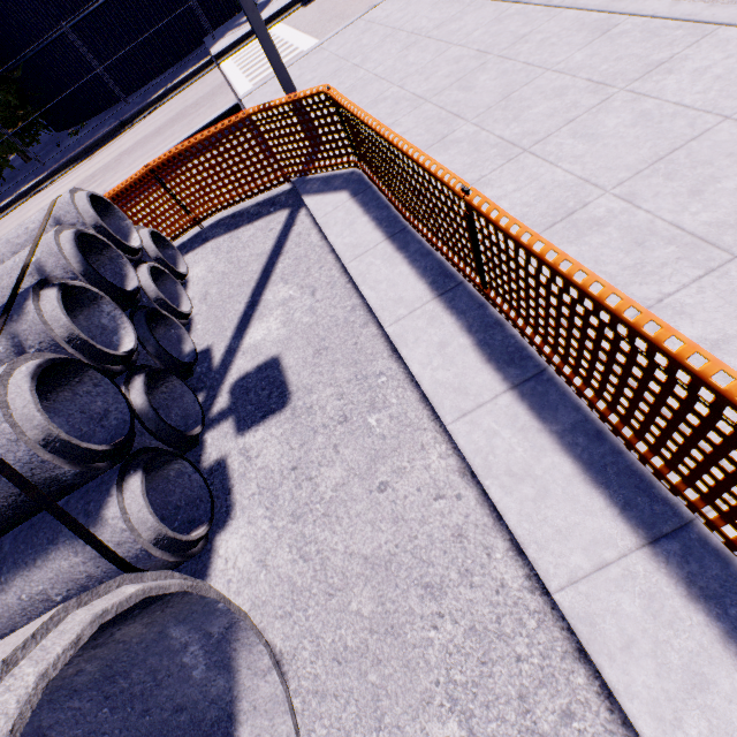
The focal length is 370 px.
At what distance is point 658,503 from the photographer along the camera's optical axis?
2.19 meters

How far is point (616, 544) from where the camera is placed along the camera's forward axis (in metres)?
2.16

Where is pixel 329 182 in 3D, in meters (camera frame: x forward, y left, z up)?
(5.75, 0.60, 2.90)

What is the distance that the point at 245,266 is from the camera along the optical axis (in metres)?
5.70

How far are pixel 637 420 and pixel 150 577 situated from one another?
3029 millimetres

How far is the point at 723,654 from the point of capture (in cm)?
179

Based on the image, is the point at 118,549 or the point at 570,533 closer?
the point at 570,533

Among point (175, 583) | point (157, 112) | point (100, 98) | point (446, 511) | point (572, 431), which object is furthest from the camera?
point (100, 98)

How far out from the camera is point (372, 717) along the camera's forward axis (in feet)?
7.54

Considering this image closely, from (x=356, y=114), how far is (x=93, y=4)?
70.2 feet

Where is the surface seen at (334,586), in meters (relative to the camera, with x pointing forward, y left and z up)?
(2.78, 0.26, -1.65)

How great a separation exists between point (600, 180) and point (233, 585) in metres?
5.07

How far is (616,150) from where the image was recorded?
3779 millimetres

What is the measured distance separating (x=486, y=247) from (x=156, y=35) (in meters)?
23.4

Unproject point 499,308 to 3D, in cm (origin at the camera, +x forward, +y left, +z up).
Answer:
(321, -114, 53)

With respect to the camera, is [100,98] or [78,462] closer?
[78,462]

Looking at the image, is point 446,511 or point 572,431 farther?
point 446,511

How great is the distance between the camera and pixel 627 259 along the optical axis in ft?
10.2

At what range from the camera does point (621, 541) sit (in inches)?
85.1

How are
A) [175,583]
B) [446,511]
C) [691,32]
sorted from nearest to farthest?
[175,583] → [446,511] → [691,32]

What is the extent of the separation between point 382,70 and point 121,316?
6898 millimetres

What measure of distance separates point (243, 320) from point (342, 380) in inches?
79.3

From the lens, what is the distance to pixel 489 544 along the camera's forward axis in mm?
2539
